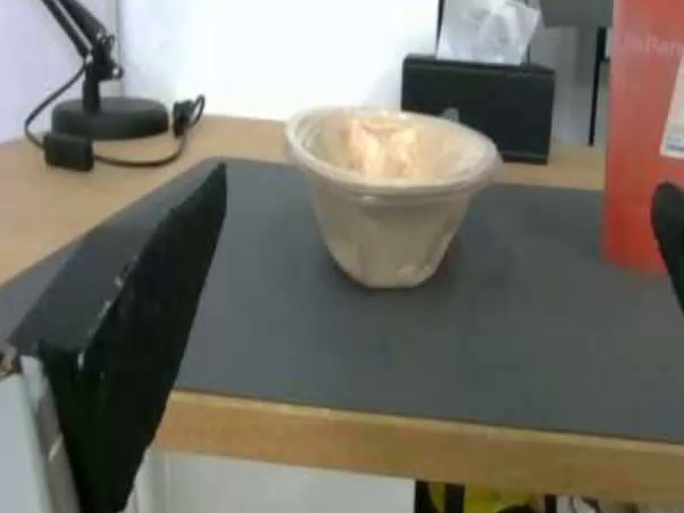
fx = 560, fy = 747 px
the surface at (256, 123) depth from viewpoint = 88.8cm.
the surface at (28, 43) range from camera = 94.8cm.
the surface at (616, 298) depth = 36.9cm.
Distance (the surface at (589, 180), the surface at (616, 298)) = 31.9cm.
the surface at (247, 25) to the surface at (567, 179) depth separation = 25.7cm.
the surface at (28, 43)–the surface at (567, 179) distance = 87.4cm.
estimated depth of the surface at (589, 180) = 65.2cm.
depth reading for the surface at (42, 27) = 93.8cm.
